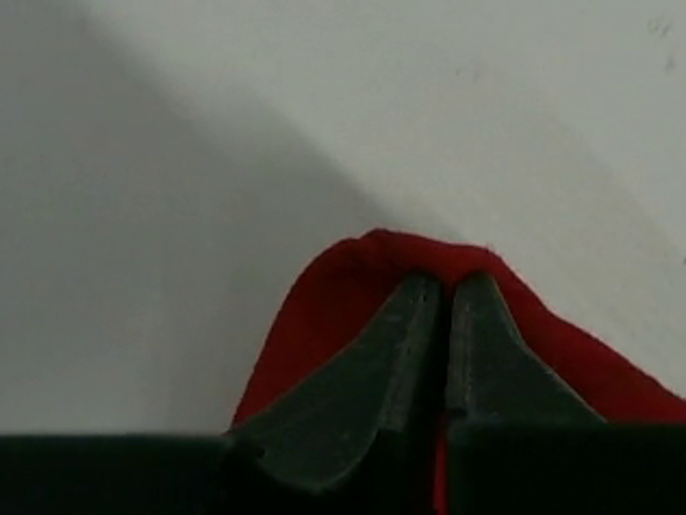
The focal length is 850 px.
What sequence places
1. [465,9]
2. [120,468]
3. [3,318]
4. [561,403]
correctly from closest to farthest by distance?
[120,468], [561,403], [3,318], [465,9]

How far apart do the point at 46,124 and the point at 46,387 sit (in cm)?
6.2

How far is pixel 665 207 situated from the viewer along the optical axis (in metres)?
0.251

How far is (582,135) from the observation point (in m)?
0.245

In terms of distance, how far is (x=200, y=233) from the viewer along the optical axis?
0.219m

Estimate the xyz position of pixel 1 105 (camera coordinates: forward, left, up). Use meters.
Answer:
(0.211, 0.079, 0.036)

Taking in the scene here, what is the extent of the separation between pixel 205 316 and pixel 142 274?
1.8 centimetres

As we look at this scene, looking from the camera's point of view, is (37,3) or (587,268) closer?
(37,3)

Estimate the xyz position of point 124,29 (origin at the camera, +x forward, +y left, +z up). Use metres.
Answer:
(0.218, 0.053, 0.057)

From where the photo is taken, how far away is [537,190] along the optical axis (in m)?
0.241

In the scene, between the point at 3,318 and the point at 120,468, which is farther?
the point at 3,318

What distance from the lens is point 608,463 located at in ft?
0.106

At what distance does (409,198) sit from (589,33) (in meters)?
0.078

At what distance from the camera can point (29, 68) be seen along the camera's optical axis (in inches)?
8.38

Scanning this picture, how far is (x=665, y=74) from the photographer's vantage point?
0.832 ft

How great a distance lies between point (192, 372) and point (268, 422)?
0.135 meters

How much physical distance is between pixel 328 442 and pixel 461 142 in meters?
0.169

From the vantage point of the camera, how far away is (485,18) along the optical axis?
24.0cm

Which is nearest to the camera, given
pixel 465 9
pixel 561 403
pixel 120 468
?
pixel 120 468

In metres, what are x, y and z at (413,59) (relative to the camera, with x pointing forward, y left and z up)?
(0.235, -0.020, 0.055)

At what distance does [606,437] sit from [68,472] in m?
0.021

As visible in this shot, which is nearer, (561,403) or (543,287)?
(561,403)

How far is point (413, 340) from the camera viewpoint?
0.109 m
